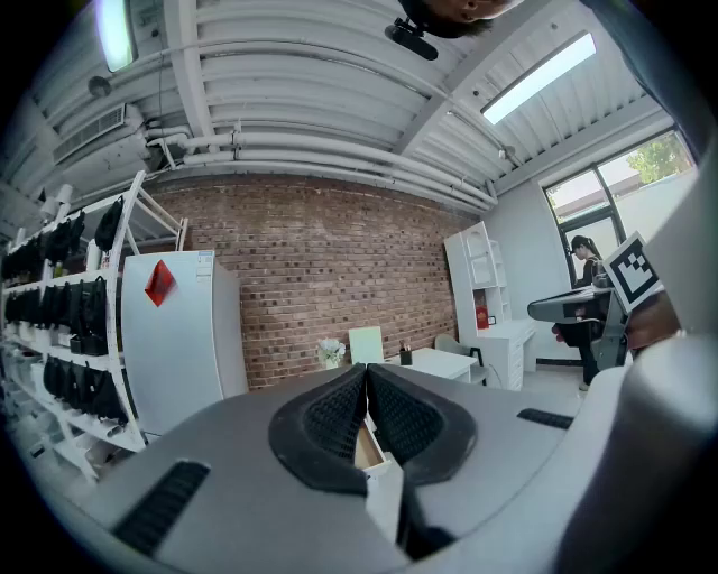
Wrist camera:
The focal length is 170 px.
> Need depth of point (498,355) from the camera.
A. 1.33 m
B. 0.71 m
A
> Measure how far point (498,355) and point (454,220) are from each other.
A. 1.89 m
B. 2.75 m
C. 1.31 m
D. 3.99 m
A
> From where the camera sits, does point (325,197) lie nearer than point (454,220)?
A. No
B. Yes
B
